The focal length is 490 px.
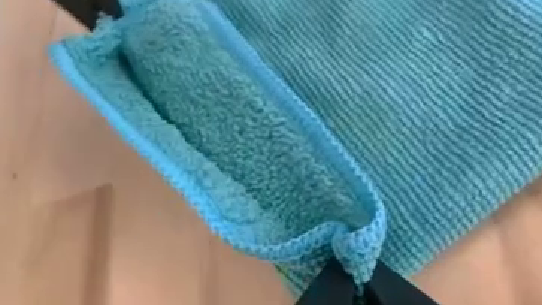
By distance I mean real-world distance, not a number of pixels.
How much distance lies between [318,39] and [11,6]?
0.195 m

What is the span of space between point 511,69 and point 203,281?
0.109 m

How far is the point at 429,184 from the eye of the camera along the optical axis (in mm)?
126

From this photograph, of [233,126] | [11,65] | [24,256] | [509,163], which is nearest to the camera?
[509,163]

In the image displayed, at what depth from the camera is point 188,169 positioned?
15.3 centimetres

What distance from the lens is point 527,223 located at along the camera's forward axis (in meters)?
0.114

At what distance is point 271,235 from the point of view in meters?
0.132

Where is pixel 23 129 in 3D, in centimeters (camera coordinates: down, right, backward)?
(-1.0, -11.0, -22.6)

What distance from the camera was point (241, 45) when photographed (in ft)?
0.541

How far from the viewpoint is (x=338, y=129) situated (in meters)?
0.145

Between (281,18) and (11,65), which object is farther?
(11,65)

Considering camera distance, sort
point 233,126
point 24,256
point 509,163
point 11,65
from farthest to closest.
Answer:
point 11,65, point 24,256, point 233,126, point 509,163

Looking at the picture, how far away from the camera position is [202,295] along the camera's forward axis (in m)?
0.147

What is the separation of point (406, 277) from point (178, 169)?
76 mm

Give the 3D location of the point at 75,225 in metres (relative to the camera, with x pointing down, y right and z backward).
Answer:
(0.028, -0.074, -0.187)

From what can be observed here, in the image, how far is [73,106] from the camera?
0.712ft

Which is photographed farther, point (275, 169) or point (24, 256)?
point (24, 256)

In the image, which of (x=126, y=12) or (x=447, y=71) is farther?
(x=126, y=12)

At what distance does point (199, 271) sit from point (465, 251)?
8.0 centimetres

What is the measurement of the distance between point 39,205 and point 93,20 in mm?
76

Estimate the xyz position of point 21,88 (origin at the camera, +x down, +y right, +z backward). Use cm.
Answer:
(-2.9, -11.7, -24.0)

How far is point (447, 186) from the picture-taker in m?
0.123
